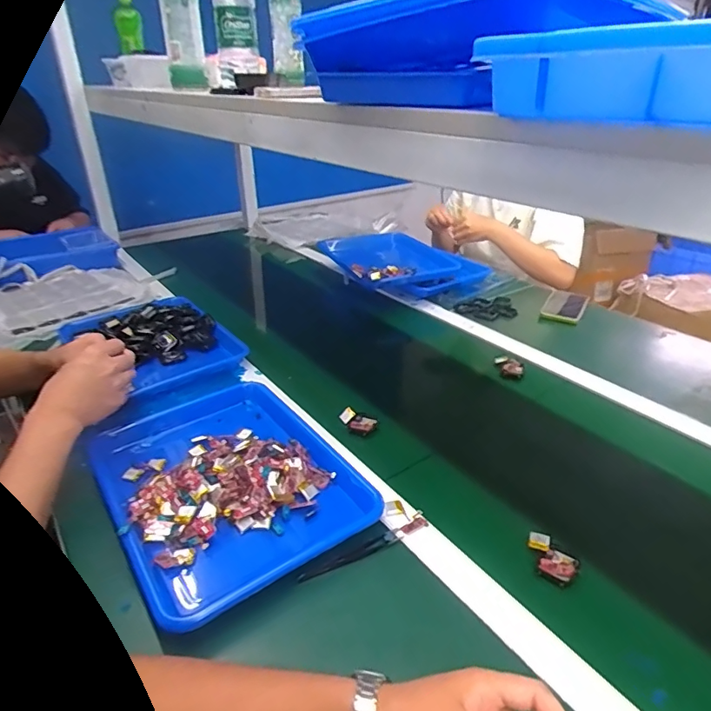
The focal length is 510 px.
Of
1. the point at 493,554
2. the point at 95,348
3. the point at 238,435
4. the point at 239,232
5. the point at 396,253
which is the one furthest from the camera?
the point at 239,232

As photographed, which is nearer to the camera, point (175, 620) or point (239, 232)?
point (175, 620)

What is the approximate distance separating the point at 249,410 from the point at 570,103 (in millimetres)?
576

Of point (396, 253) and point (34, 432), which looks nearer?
point (34, 432)

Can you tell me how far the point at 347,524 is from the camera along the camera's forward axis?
527 millimetres

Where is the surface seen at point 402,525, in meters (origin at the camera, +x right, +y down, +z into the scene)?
(0.052, 0.188, 0.560)

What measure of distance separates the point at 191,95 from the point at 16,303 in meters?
0.596

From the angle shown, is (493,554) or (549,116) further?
(493,554)

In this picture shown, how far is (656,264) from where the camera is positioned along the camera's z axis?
2.504 m

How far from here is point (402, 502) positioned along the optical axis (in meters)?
0.585

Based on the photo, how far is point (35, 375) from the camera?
0.714m

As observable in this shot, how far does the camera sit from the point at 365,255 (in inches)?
52.70

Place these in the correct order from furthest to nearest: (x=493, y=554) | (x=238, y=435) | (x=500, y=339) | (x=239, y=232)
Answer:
(x=239, y=232) → (x=500, y=339) → (x=238, y=435) → (x=493, y=554)

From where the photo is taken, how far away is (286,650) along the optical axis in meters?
0.463

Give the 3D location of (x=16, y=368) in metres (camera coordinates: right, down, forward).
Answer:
(-0.478, 0.018, 0.716)

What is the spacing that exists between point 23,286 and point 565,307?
4.219 ft

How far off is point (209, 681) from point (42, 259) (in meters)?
1.204

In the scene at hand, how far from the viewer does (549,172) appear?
1.097 ft

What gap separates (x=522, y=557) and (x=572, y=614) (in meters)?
0.066

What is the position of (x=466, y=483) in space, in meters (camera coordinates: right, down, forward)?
(0.134, 0.155, 0.614)

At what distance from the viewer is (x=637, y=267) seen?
2.484 meters

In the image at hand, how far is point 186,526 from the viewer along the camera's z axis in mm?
539

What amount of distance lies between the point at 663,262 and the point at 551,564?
2480 mm
